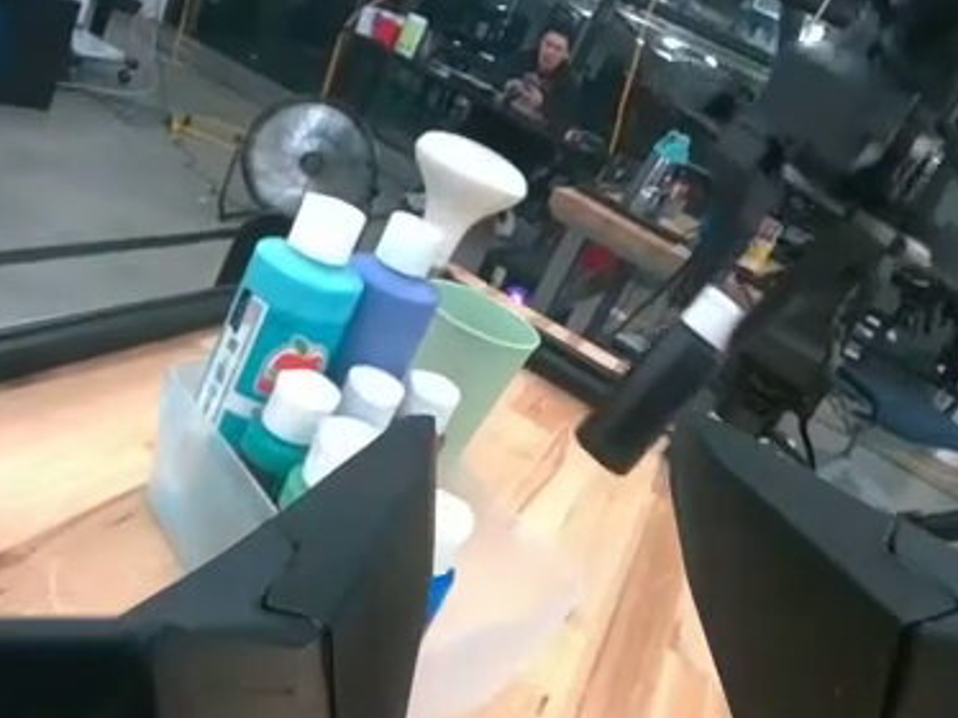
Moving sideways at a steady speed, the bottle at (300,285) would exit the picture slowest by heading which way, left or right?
Right.
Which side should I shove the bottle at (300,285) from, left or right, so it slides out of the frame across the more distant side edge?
Left.
